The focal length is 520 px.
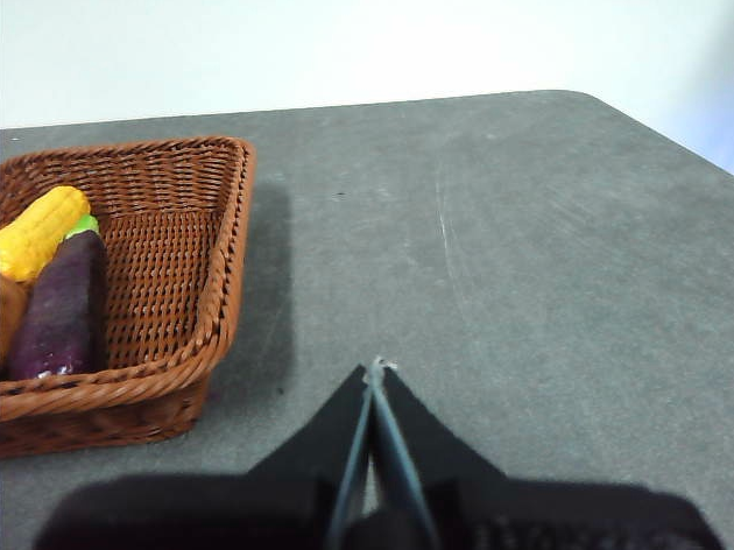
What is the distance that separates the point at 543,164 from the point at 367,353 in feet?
1.057

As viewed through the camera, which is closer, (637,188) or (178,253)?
(178,253)

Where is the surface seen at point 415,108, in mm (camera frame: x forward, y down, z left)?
(693, -220, -64)

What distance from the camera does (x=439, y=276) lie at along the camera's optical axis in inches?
14.70

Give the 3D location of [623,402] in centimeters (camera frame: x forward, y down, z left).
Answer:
(27.4, 6.7, -13.5)

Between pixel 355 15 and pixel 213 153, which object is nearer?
pixel 213 153

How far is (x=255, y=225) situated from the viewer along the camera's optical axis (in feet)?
1.453

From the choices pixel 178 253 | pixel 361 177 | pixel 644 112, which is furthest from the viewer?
pixel 644 112

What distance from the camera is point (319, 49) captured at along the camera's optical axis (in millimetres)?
669

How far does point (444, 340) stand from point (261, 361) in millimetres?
109

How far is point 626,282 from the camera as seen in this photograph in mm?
360

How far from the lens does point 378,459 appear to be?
11.0cm

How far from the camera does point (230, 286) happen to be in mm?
266

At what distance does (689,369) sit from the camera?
29.1 centimetres

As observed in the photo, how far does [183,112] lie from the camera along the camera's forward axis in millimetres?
693

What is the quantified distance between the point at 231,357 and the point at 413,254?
15.7cm

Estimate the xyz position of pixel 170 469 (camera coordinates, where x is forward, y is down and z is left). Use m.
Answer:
(0.249, 0.091, 0.092)

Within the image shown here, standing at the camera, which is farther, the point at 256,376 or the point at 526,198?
the point at 526,198

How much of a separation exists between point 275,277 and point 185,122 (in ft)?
1.278

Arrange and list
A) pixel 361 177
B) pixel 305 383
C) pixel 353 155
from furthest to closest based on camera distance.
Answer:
pixel 353 155 → pixel 361 177 → pixel 305 383

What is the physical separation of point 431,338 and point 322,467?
243mm

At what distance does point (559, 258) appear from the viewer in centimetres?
38.8

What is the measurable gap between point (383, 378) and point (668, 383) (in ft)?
0.763
